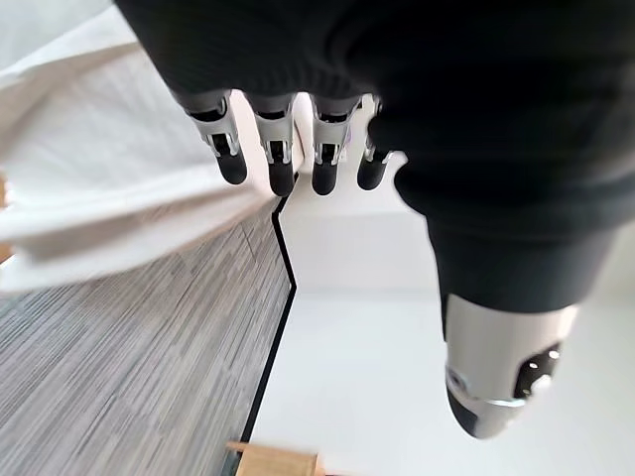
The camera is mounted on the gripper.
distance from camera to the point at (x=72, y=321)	0.691 m
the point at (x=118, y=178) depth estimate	0.333 m
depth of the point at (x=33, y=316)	0.613 m
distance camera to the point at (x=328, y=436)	1.442 m
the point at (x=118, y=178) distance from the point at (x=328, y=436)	1.463 m
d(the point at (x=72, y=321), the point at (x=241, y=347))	0.821 m
